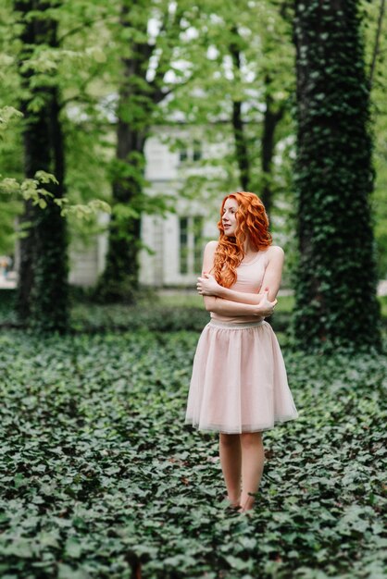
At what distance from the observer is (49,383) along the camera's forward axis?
9.06 m

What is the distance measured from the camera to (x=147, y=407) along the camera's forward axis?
7.77 meters

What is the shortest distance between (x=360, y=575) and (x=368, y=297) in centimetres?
834

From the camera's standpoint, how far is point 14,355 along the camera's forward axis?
11.4 meters

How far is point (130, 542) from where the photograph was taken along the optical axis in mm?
3881

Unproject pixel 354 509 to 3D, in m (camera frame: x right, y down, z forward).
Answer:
(1.06, 1.46, 4.45)

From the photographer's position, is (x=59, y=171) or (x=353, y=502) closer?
(x=353, y=502)

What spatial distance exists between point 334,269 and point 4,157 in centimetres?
1014

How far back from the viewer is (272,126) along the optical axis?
58.7ft

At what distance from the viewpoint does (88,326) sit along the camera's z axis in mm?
16359

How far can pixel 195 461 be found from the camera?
5898 millimetres

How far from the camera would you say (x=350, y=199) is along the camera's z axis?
36.9ft

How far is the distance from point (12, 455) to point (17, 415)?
5.01 feet

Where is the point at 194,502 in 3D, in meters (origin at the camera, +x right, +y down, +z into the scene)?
(0.01, 1.49, 4.69)

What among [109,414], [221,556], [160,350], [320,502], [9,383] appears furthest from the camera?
[160,350]

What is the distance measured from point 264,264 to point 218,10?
13864mm

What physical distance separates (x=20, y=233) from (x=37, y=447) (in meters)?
9.39

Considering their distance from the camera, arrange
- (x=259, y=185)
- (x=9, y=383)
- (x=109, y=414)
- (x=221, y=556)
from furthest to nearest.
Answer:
(x=259, y=185) > (x=9, y=383) > (x=109, y=414) > (x=221, y=556)

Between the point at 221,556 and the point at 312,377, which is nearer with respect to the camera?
the point at 221,556

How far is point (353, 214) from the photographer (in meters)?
11.2

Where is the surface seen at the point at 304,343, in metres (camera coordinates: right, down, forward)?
(1.89, 0.92, 11.45)

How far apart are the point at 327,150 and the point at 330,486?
743 cm

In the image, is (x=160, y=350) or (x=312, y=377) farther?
(x=160, y=350)
